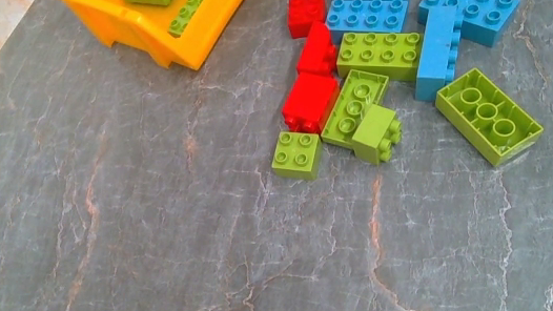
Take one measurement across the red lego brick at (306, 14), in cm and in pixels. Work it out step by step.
True size: about 3.3 cm
Endpoints: (288, 16), (326, 12)
Size in the image = sqrt((326 - 288)^2 + (16 - 12)^2) = 38 px
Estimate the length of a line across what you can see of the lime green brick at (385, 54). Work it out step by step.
True size: about 6.1 cm
Endpoints: (339, 51), (419, 57)
Size in the image = sqrt((419 - 339)^2 + (57 - 51)^2) = 80 px
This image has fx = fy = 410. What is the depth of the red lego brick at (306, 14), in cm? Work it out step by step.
Depth = focal length * true size / size in the image = 410 * 3.3 / 38 = 35.6 cm
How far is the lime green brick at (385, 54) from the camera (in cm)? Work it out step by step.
Depth = focal length * true size / size in the image = 410 * 6.1 / 80 = 31.3 cm
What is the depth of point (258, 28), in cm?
40.2
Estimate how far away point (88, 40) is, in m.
0.48
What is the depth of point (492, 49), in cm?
31.6
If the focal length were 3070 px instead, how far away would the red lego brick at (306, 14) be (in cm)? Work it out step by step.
Depth = focal length * true size / size in the image = 3070 * 3.3 / 38 = 266.6 cm
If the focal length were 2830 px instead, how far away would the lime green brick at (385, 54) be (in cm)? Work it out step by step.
Depth = focal length * true size / size in the image = 2830 * 6.1 / 80 = 215.8 cm
